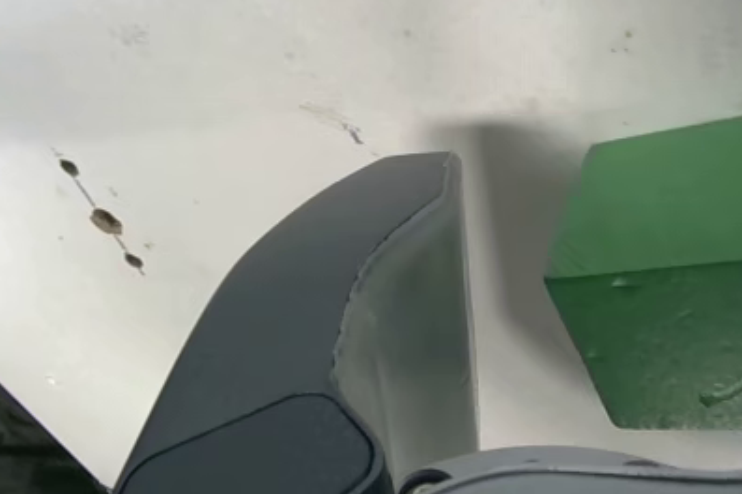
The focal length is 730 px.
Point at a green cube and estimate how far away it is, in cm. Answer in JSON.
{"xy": [688, 281], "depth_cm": 11.0}
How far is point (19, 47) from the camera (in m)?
0.187
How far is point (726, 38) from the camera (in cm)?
12.4
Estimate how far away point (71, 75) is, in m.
0.187
